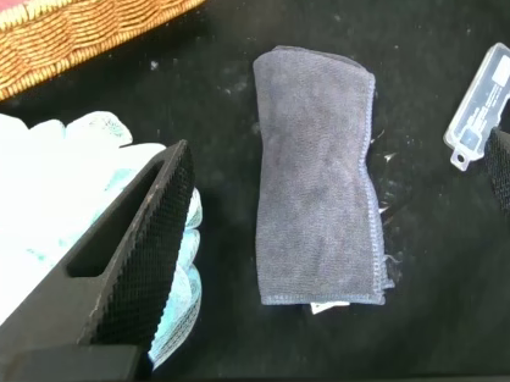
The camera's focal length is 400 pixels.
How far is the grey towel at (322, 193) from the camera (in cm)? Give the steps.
Actual size ≈ 17.2 cm
Edges: (321, 53), (324, 301)
Size in pixels = √((324 - 321)² + (301 - 53)²) = 248 px
Distance from the camera = focal length · actual size / size in pixels = 400 · 17.2 / 248 = 27.7 cm
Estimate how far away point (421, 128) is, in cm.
33.7
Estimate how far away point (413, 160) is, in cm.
32.6
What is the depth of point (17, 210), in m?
0.164
